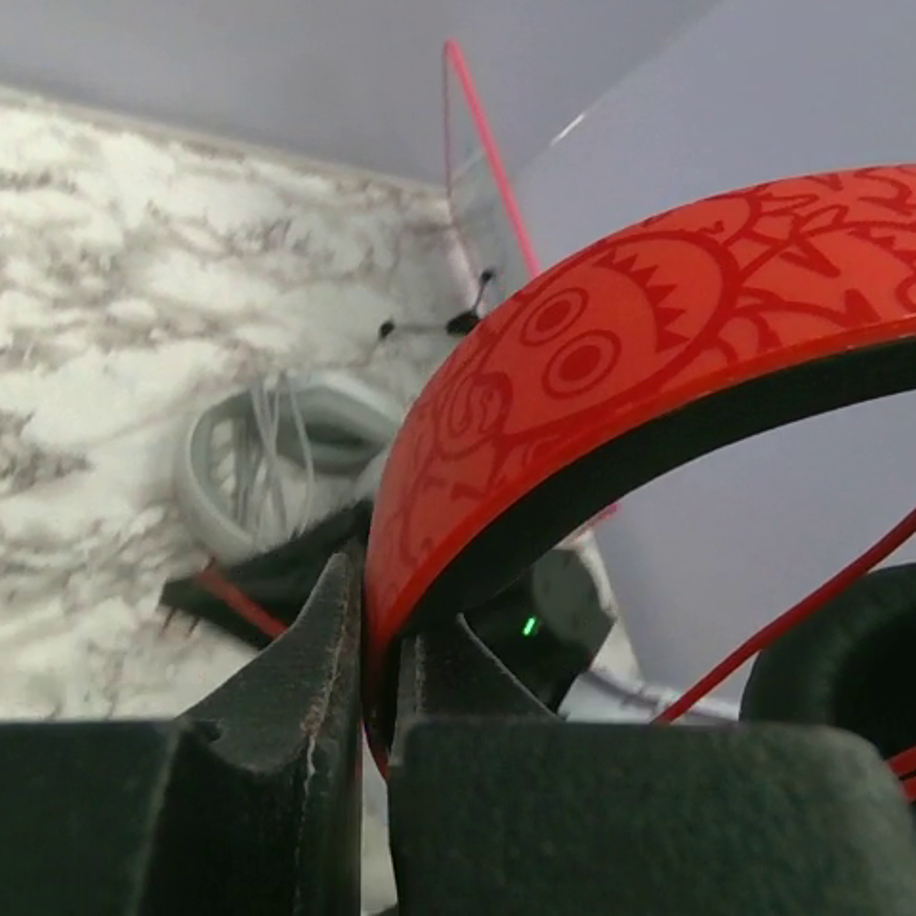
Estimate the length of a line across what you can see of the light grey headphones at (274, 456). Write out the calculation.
True size ≈ 19.3 cm
Endpoints: (180, 504), (390, 399)
Size in pixels = √((390 − 180)² + (504 − 399)²) = 235 px
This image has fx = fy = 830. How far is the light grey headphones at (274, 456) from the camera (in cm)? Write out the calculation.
Depth = focal length × true size / size in pixels = 830 × 19.3 / 235 = 68.2 cm
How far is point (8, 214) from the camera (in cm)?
65.3
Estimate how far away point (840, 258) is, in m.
0.082
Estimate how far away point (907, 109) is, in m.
0.730
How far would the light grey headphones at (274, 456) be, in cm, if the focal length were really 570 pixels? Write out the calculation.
Depth = focal length × true size / size in pixels = 570 × 19.3 / 235 = 46.8 cm
